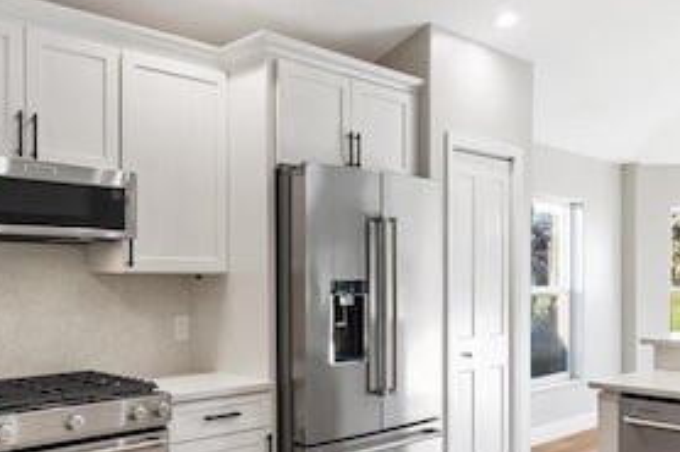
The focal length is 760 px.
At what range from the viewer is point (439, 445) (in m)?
3.87

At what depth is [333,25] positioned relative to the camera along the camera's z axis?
159 inches

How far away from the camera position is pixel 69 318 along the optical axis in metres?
3.23

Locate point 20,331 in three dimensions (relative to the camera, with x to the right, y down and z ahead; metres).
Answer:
(-1.33, 0.44, 3.06)

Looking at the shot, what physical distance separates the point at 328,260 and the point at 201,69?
1037mm

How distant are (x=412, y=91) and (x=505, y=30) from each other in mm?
671

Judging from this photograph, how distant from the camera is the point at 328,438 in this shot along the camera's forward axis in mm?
3306

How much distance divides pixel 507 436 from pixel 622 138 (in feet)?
10.2

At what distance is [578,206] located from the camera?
261 inches

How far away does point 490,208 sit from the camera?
4547 millimetres

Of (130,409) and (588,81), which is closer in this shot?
(130,409)

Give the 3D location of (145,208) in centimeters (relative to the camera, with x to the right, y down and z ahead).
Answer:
(-83, -7, 320)

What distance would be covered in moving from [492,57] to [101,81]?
2433 millimetres

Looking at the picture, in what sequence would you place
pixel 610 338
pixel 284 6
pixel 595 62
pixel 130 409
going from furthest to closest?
pixel 610 338 → pixel 595 62 → pixel 284 6 → pixel 130 409

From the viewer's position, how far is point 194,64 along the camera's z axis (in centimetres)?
344

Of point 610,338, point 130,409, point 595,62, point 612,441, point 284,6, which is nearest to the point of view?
point 130,409

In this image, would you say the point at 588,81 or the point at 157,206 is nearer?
the point at 157,206

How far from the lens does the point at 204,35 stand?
3.85m

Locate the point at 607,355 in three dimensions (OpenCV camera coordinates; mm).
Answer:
(2357, 1165, 6812)

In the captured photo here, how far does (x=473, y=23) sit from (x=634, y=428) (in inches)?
89.5

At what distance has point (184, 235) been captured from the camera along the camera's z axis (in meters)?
3.32

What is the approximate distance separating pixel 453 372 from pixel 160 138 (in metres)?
2.03

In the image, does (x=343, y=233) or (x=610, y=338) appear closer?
(x=343, y=233)
